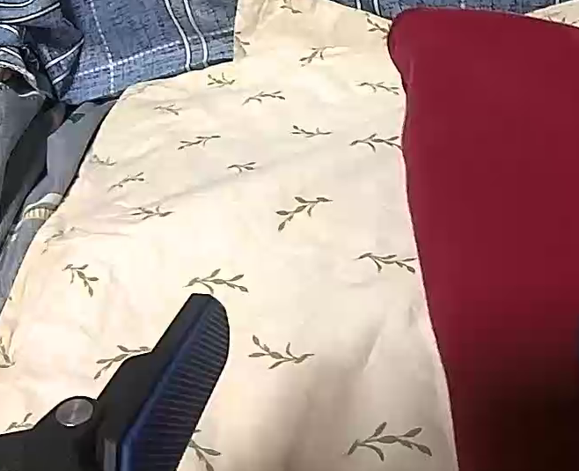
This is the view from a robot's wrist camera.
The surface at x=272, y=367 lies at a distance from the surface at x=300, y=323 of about 2.1 centimetres.
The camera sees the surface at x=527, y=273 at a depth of 13.3 centimetres.
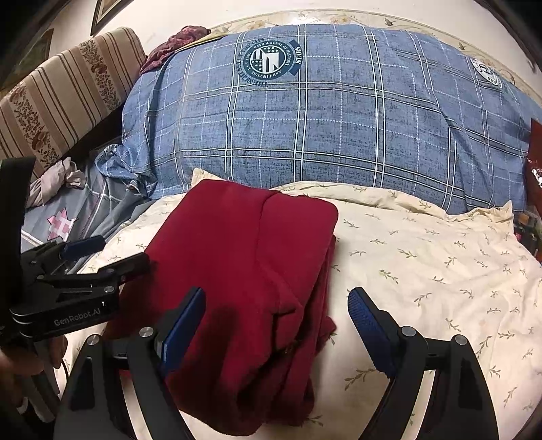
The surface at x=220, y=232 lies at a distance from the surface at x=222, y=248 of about 2.2 centimetres.
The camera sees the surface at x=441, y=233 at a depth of 25.4 centimetres.
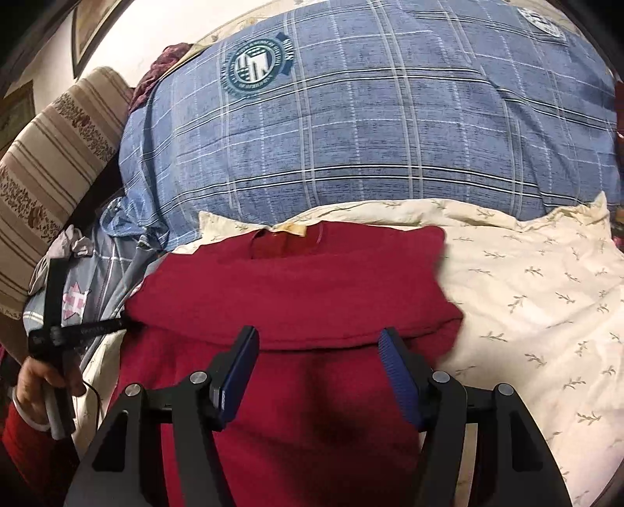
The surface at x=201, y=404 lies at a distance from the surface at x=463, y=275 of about 23.2 centimetres.
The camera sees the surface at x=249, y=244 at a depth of 33.5 centimetres.
